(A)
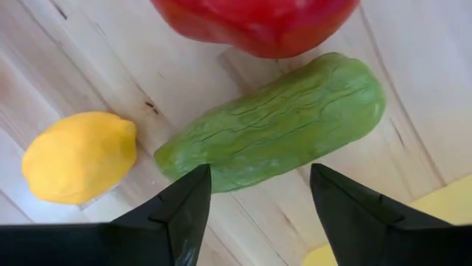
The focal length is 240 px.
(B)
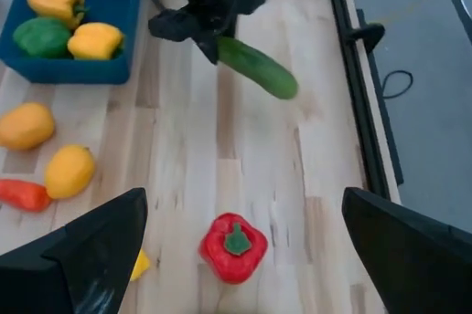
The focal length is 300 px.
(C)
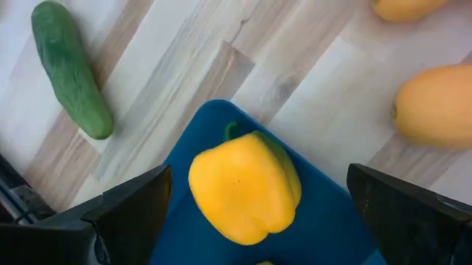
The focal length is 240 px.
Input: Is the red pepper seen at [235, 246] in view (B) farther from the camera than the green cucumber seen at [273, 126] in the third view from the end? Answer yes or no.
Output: Yes
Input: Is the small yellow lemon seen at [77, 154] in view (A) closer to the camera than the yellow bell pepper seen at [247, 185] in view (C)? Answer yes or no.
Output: Yes
